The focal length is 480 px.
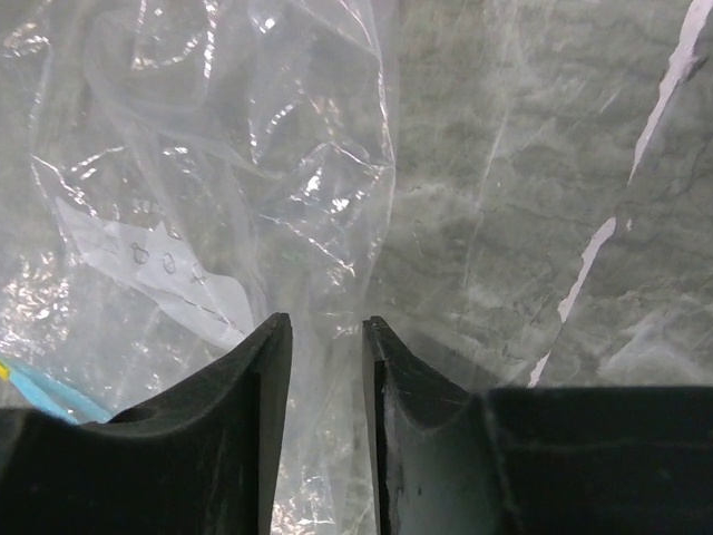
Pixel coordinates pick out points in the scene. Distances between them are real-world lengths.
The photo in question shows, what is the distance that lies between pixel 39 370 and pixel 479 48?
0.32 m

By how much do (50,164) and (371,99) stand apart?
21.2cm

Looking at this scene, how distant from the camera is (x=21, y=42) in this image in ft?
0.90

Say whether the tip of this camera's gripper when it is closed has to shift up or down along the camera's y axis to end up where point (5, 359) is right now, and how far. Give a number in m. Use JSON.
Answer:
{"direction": "down", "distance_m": 0.046}

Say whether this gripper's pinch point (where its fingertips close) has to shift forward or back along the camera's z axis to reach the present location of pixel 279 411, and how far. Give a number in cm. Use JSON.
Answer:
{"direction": "back", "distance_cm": 2.8}

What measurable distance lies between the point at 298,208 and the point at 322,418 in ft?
0.26

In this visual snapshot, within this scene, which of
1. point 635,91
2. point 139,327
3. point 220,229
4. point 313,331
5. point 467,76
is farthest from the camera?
point 139,327

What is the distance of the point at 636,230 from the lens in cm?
12.4

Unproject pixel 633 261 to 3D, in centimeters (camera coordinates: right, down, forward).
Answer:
(7.1, -0.2, 12.6)

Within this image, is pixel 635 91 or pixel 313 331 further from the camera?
pixel 313 331

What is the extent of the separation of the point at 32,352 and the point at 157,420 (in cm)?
30.5

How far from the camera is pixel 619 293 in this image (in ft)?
0.42

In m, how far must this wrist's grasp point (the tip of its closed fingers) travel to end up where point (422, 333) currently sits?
0.03

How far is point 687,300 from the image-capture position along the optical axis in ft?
0.39

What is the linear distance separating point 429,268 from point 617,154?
61 millimetres

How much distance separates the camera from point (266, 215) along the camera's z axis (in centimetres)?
18.9

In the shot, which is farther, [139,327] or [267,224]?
[139,327]

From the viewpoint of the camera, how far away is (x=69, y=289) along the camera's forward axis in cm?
27.5

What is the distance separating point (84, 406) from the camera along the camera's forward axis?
27.5cm

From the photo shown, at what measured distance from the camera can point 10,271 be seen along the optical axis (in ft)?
1.03

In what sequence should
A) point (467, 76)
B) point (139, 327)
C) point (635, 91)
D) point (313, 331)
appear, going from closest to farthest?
1. point (635, 91)
2. point (467, 76)
3. point (313, 331)
4. point (139, 327)

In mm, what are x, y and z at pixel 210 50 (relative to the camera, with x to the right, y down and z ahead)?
(-60, -89, 195)

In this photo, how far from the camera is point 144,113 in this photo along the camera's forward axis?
22.2 cm

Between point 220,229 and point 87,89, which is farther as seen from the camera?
point 87,89

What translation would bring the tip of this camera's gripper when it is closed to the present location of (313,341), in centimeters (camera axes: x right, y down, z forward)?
(-0.7, 1.0, 3.5)

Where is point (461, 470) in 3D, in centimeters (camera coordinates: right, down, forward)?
(0.8, 1.5, 3.7)

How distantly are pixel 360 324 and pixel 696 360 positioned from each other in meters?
0.10
